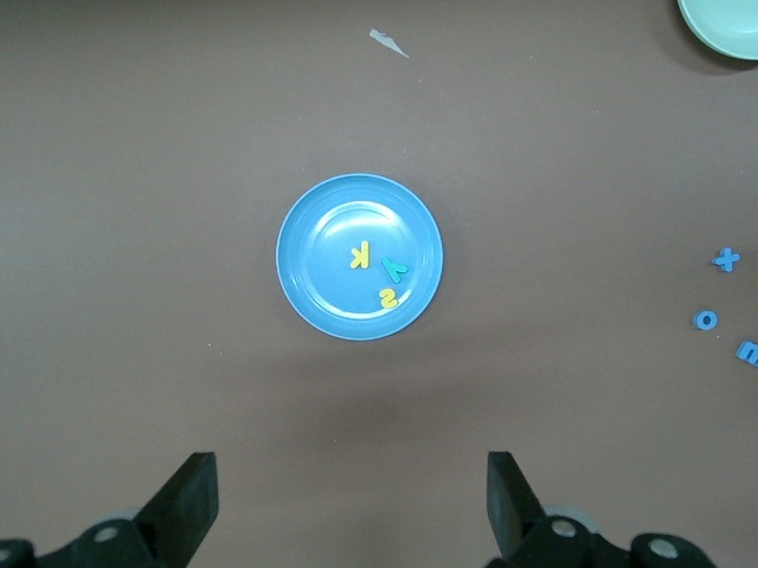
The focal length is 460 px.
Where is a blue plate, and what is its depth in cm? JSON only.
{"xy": [359, 247], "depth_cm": 55.9}
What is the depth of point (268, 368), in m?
0.581
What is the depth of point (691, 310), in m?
0.571
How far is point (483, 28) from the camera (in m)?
0.541
